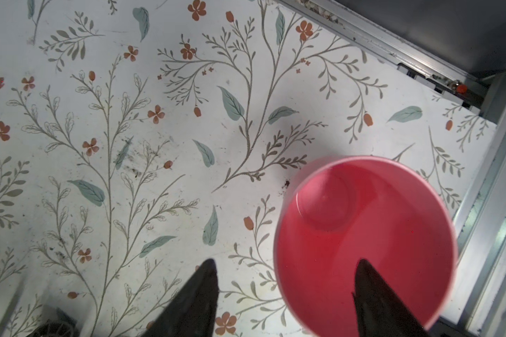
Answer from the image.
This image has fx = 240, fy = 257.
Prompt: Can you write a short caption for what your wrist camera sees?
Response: A cup sits in front of dark gripper fingers, over a pale surface printed with leafy stems and small flowers.

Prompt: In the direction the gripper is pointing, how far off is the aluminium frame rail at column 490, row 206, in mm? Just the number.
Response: 94

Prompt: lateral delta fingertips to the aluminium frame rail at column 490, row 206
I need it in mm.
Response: right by 179

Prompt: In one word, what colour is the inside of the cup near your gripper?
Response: Pink

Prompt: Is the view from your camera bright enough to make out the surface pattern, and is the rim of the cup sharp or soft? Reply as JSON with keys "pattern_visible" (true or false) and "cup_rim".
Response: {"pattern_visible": true, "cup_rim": "soft"}

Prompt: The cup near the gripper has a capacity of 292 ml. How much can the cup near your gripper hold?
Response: The cup can hold 292 ml.

